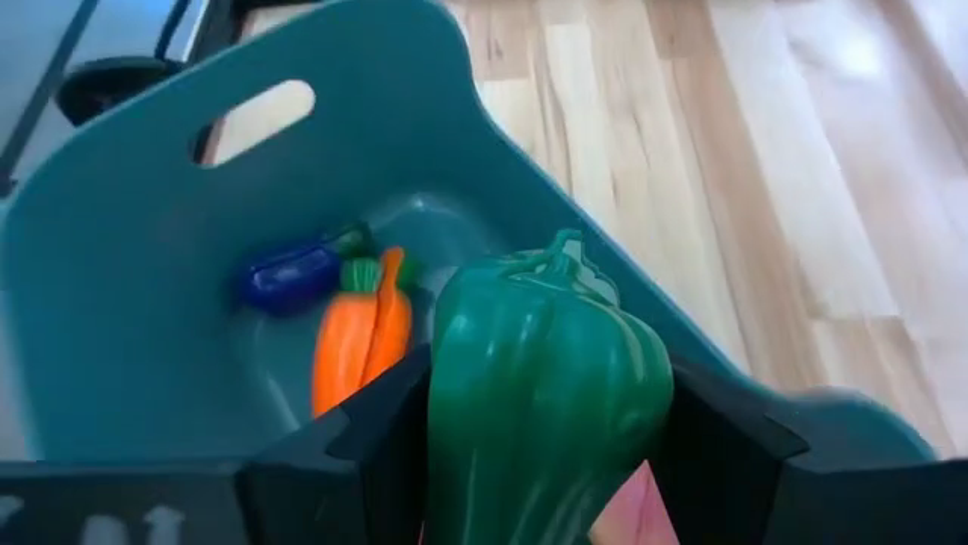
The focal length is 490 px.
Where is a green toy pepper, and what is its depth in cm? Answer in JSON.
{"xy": [546, 395], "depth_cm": 7.1}
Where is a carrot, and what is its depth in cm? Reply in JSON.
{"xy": [360, 336], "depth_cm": 22.9}
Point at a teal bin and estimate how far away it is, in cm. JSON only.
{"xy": [136, 303], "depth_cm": 20.3}
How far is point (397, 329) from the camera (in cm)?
23.4
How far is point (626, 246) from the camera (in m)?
0.28
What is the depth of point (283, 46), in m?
0.21
